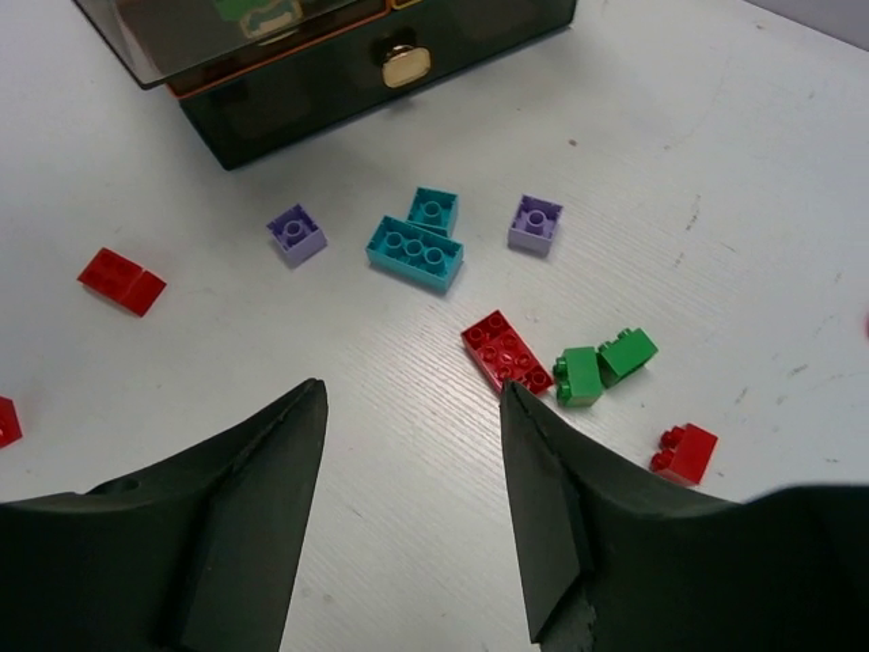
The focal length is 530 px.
Which one, the small lavender cube brick near (300, 238) or the red lego near (498, 352), is not the leftmost of the two?
the red lego
If you walked around to the far side and faced the camera, would the small green brick near (577, 374) be on your right or left relative to the small lavender cube brick near (300, 238)?
left
After a quarter turn clockwise of the image, which of the small lavender cube brick near (300, 238) or the small green brick near (577, 374) lies closer to the left edge?
the small green brick
Reading the photo as a north-up map, which of the red lego near (498, 352) or the small lavender cube brick near (300, 238) would you reach first when walking in from its northern edge?
the small lavender cube brick
